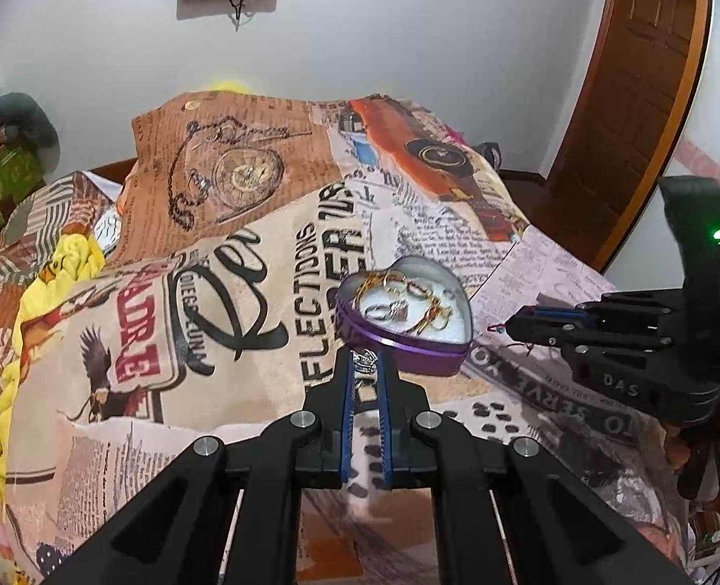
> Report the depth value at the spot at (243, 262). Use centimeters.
about 29.3 centimeters
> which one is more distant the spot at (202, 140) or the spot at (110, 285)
the spot at (202, 140)
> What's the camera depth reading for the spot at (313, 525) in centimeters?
about 13.0 centimeters
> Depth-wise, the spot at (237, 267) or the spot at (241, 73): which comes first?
the spot at (237, 267)
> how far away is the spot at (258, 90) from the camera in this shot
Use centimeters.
about 111.2 centimeters
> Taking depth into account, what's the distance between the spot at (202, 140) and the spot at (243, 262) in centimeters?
about 33.9 centimeters
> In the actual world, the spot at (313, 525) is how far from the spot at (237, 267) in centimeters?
about 23.1 centimeters
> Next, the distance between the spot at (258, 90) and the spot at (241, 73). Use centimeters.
about 11.7 centimeters
